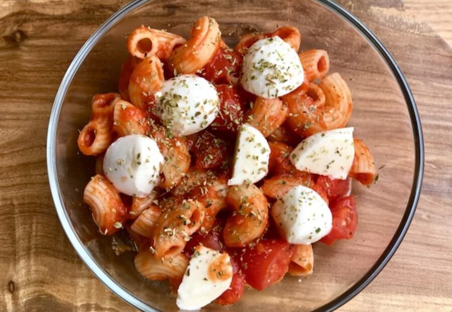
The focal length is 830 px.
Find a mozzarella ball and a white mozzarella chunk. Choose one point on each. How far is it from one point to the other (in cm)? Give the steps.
Mozzarella ball: at (187, 104), depth ≈ 39.1 cm
White mozzarella chunk: at (326, 153), depth ≈ 39.9 cm
Difference in the image plane ≈ 7.1 cm
Depth difference = 39.9 − 39.1 = 0.8 cm
Distance = √(difference in the image plane² + depth difference²) = √(7.1² + 0.8²) = 7.1 cm
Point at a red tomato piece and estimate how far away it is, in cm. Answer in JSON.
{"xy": [342, 220], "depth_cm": 41.0}
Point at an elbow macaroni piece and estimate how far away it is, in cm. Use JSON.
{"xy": [324, 113], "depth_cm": 40.8}
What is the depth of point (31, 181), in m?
0.438
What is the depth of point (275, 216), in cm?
40.0
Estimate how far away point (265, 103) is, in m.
0.399
